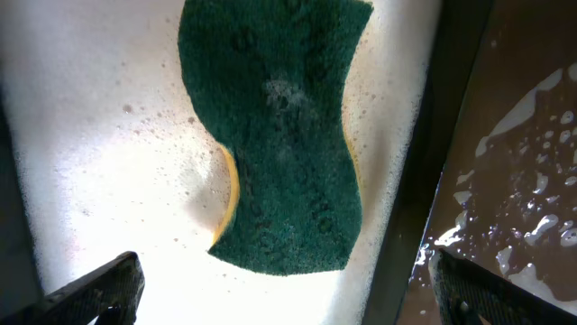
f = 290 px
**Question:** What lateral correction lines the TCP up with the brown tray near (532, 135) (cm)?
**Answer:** 12.9 centimeters right to line up with the brown tray near (532, 135).

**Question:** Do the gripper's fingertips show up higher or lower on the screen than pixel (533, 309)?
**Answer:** The gripper's fingertips are higher in the photo.

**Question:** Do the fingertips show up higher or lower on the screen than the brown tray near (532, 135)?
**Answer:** The fingertips are lower in the image.

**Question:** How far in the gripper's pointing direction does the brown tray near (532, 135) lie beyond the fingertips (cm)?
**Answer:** 7.4 centimeters or so.

